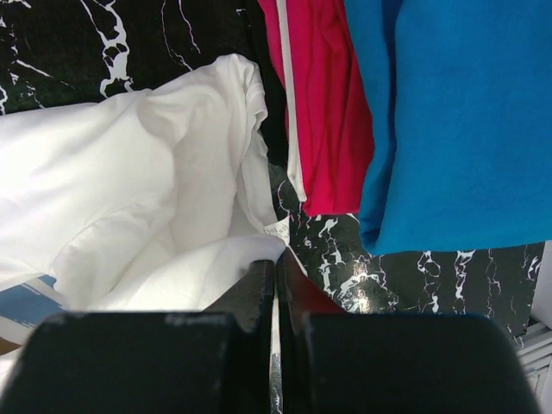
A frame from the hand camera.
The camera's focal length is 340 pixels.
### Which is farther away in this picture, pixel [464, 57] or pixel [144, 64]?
pixel [144, 64]

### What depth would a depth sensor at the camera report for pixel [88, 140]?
21.3 centimeters

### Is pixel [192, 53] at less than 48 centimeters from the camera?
yes

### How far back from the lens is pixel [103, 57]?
21.0 centimeters

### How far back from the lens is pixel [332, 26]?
16.1 centimeters

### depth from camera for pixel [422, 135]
14.5 centimeters

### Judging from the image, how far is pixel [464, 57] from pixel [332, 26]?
6.2 centimeters

